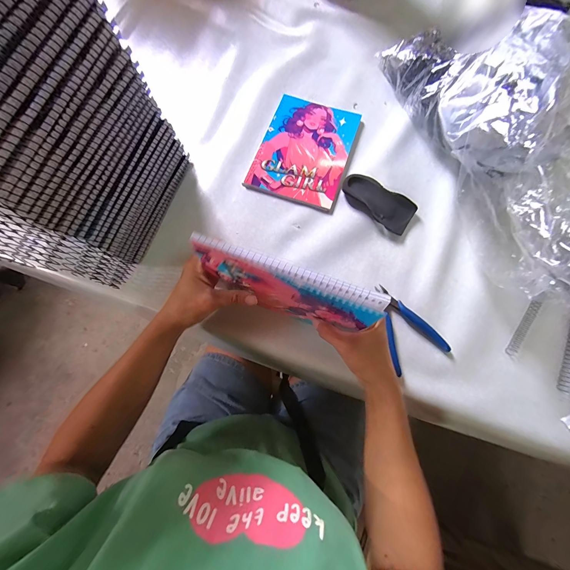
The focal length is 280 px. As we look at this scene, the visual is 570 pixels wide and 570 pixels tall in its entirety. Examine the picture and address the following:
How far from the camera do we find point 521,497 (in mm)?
1019

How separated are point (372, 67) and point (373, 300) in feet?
1.663

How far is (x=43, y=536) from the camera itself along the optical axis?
7.28 inches

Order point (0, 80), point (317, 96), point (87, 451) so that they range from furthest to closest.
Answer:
1. point (317, 96)
2. point (87, 451)
3. point (0, 80)

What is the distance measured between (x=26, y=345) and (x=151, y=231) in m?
1.149

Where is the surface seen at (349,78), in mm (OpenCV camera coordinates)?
(121, -389, 520)

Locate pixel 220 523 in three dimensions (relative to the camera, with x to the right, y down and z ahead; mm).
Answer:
(-51, 190, 219)

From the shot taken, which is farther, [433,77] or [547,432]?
[433,77]

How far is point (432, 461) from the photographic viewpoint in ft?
4.102

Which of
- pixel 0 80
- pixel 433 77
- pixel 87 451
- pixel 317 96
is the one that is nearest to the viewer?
pixel 0 80

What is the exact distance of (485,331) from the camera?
0.389 metres

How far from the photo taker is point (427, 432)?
51.37 inches

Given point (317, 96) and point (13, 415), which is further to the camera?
point (13, 415)

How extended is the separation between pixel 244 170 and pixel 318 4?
406 millimetres

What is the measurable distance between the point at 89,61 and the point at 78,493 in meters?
0.373

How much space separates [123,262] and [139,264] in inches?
1.29

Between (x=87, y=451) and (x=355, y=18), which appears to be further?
(x=355, y=18)

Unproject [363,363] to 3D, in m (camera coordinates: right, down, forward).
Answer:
(0.086, 0.085, 0.302)

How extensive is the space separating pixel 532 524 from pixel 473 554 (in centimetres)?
46.1

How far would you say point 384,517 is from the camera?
0.938 ft

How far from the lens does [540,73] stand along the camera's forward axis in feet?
1.073

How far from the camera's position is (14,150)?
0.685 ft

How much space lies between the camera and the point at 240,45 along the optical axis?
542 millimetres
